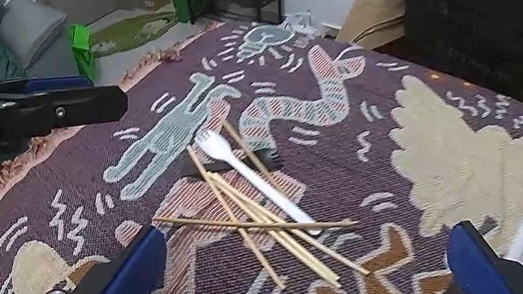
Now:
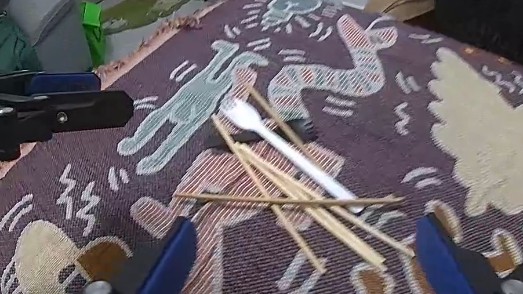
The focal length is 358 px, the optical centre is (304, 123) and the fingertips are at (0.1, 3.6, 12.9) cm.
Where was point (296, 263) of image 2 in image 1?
[259, 280]
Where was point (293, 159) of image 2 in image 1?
[259, 186]
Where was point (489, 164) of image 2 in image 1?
[447, 187]
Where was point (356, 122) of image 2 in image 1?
[320, 150]
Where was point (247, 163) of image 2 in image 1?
[218, 190]
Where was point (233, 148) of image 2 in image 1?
[206, 177]
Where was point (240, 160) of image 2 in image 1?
[212, 187]
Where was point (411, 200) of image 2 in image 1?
[367, 223]
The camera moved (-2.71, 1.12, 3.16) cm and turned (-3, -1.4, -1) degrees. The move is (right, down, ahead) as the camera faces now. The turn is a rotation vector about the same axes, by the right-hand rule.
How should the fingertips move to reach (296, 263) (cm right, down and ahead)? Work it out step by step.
Match in image 1: (259, 280)
Lens distortion: too large to triangulate
Depth ≈ 25.8 cm
Right of the camera ≈ -0.6 cm
Down from the camera ≈ 10.7 cm
From the fingertips = (right, down, depth) - fingertips = (-0.6, 10.7, 25.8) - (0.1, 3.6, 12.9) = (-0.7, 7.1, 12.9) cm
Between the fingers? no
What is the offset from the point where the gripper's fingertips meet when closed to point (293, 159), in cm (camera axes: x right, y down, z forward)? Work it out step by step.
Match in image 1: (259, 186)
Lens distortion: small
Corrected for the turn = (259, 186) rotated by (3, 1.4, 1) degrees = (267, 166)
Disparity in x = 267 - 293 = -26 px
Pixels from centre = 267 - 304 = -37 px
Depth = (focal length × move right - pixels from centre × move ahead) / disparity = (358 × (-2.71) - (-37) × 3.16) / (-26) = (-970.18 - (-116.92)) / (-26) = -853.26 / (-26) = 32.8 cm
Right of the camera = (x - centre x) × depth / focal length = (293 - 304) × 32.8 / 358 = -1.0 cm
Down from the camera = (y - centre y) × depth / focal length = (159 - 123) × 32.8 / 358 = 3.3 cm
From the fingertips = (right, down, depth) - fingertips = (-1.0, 3.3, 32.8) - (0.1, 3.6, 12.9) = (-1.1, -0.3, 19.9) cm
Between the fingers? no
